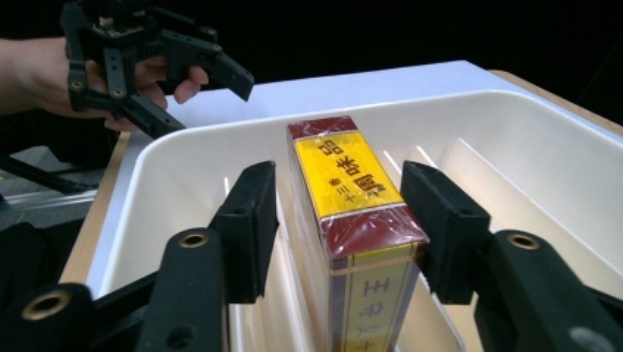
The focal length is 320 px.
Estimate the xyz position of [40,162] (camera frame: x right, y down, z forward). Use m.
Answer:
(-1.111, -0.056, 1.301)

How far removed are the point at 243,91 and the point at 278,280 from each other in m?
0.16

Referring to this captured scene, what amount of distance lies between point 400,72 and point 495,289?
18.12 inches

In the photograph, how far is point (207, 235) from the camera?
70 mm

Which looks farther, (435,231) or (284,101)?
(284,101)

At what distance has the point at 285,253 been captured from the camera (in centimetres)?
21.6

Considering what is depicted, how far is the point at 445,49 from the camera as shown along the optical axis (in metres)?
1.26

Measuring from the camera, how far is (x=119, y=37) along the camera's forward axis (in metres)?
0.22

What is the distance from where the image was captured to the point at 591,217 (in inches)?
6.69

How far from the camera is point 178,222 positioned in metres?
0.18

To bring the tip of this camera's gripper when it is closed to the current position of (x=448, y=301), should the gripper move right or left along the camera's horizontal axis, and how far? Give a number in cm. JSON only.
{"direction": "right", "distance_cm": 2.5}

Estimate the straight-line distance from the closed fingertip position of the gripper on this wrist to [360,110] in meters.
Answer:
0.10

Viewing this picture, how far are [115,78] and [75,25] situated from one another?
4.3 cm

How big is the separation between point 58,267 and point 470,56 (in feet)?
4.80

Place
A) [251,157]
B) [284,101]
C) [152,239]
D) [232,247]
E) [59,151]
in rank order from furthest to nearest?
[59,151], [284,101], [251,157], [152,239], [232,247]

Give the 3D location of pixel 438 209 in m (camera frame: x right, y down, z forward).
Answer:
(0.031, 0.008, 0.078)

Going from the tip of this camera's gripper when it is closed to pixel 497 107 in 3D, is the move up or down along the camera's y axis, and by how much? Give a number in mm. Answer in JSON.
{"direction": "up", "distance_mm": 52}

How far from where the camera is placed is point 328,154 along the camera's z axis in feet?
0.30

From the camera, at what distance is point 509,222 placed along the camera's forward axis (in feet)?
0.60

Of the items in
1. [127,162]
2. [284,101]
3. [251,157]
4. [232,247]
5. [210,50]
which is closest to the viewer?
[232,247]

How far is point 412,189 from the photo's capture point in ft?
0.31

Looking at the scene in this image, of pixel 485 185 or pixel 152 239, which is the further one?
pixel 485 185

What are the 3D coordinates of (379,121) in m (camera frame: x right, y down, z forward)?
(0.043, -0.034, 0.201)

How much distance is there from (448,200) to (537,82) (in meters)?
1.53

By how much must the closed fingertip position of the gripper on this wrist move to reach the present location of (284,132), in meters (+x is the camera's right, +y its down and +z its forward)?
(-0.025, -0.032, 0.078)

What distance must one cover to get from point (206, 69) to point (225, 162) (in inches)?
4.61
